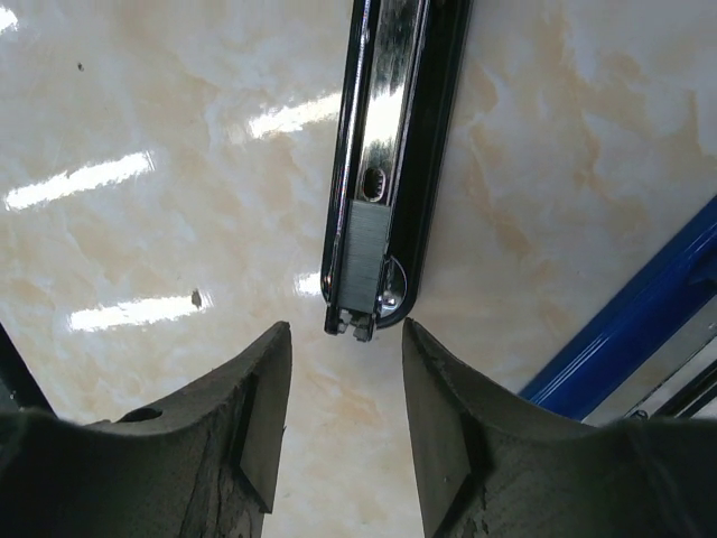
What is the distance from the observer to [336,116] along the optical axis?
0.15 meters

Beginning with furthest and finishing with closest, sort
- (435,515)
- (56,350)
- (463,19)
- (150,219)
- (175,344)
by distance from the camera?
(56,350) → (175,344) → (150,219) → (463,19) → (435,515)

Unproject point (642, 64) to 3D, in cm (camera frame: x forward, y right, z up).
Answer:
(12.2, 8.0, 5.9)

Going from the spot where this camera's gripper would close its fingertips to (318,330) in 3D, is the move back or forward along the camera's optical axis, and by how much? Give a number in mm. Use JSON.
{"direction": "forward", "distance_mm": 33}

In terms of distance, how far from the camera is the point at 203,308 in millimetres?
191

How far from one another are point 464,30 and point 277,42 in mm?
60

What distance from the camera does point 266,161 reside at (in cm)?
15.8

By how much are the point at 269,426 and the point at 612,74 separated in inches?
5.31

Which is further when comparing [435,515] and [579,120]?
[579,120]

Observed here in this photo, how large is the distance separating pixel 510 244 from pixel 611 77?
0.06 m

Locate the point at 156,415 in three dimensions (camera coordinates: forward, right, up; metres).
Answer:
(0.073, -0.034, -0.024)

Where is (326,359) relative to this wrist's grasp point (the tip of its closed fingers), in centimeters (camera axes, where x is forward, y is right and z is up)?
(3.8, -1.0, -1.7)

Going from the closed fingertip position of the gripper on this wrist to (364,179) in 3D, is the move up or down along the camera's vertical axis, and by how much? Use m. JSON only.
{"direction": "up", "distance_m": 0.047}

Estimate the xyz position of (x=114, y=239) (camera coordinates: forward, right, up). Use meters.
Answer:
(0.187, -0.104, 0.014)

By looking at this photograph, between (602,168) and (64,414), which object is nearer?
(602,168)

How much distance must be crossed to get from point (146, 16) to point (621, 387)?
20.1 centimetres

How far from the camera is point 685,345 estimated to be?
127 millimetres

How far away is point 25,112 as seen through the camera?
172mm

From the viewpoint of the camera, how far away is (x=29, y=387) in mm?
240

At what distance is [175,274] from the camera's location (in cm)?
18.7

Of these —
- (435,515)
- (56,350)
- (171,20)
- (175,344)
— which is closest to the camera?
(435,515)

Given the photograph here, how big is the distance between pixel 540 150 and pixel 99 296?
19.5cm

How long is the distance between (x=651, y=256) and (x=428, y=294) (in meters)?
0.07

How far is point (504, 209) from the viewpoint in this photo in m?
0.15

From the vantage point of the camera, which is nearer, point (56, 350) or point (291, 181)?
point (291, 181)

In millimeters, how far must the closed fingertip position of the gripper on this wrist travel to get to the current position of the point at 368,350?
34

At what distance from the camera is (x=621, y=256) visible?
0.472 feet
